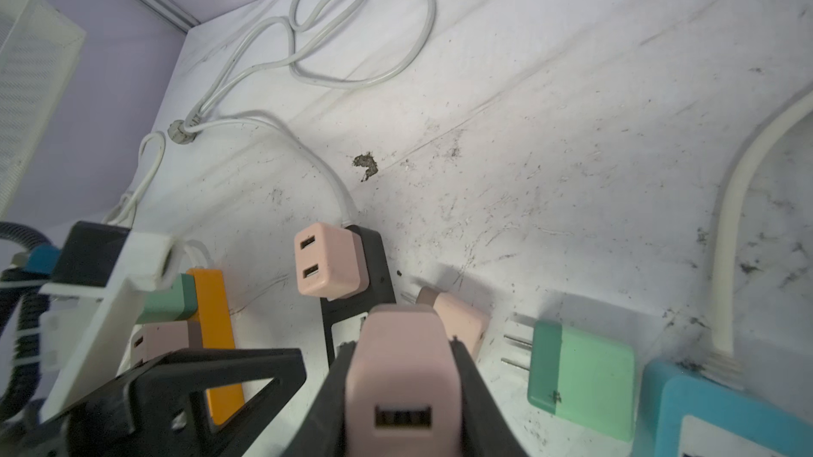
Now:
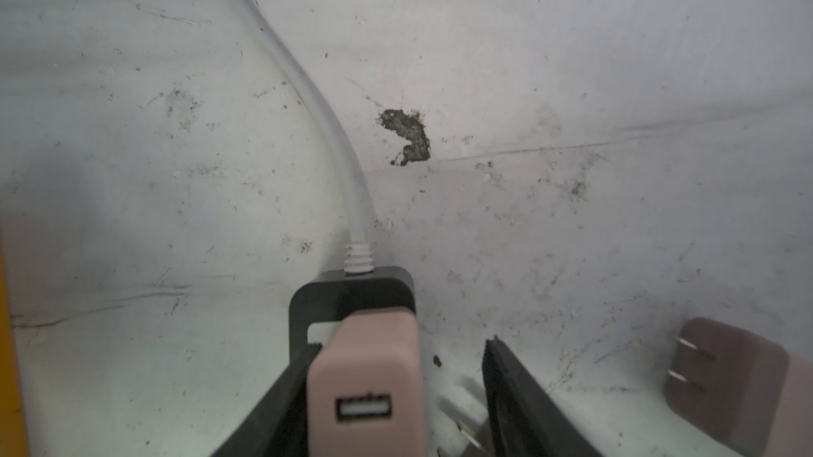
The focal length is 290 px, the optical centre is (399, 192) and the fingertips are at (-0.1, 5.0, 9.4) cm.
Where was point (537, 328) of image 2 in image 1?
[448, 237]
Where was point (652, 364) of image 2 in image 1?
[523, 234]
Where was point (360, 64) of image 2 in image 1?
[341, 142]
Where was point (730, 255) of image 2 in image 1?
[557, 149]
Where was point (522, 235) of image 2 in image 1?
[429, 189]
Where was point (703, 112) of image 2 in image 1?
[518, 77]
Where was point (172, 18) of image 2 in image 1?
[270, 160]
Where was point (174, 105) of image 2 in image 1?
[274, 196]
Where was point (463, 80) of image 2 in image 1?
[387, 126]
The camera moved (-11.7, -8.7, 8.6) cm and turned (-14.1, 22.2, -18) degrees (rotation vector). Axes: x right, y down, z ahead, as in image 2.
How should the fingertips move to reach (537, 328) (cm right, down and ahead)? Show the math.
In image 1: (448, 237)
Lens distortion: small
Corrected for the turn = (448, 237) rotated by (14.1, -22.2, 18) degrees = (330, 161)
Shift in x = 330 - 537 = -207 px
Pixels from centre = 330 - 399 = -69 px
Depth = (focal length * move right - pixels from centre * move ahead) / shift = (290 * (-11.7) - (-69) * 8.6) / (-207) = (-3393 - (-593.4)) / (-207) = -2799.6 / (-207) = 13.5 cm
Right of the camera: about 6.4 cm
Down from the camera: about 6.0 cm
From the fingertips = (right, down, depth) - fingertips = (6.4, 6.0, 13.5) - (-0.1, 5.0, 9.4) = (6.5, 1.0, 4.1) cm
Would the fingertips close on that exact spot? no
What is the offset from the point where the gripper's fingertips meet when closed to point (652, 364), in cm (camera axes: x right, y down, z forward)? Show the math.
In image 1: (523, 234)
Lens distortion: small
Corrected for the turn = (523, 234) rotated by (14.1, -22.2, 18) degrees = (398, 178)
Shift in x = 398 - 652 = -254 px
Pixels from centre = 398 - 399 = -1 px
Depth = (focal length * move right - pixels from centre * move ahead) / shift = (290 * (-11.7) - (-1) * 8.6) / (-254) = (-3393 - (-8.6)) / (-254) = -3384.4 / (-254) = 13.3 cm
Right of the camera: about 11.6 cm
Down from the camera: about 7.4 cm
From the fingertips = (right, down, depth) - fingertips = (11.6, 7.4, 13.3) - (-0.1, 5.0, 9.4) = (11.7, 2.4, 3.9) cm
Would the fingertips close on that exact spot? no
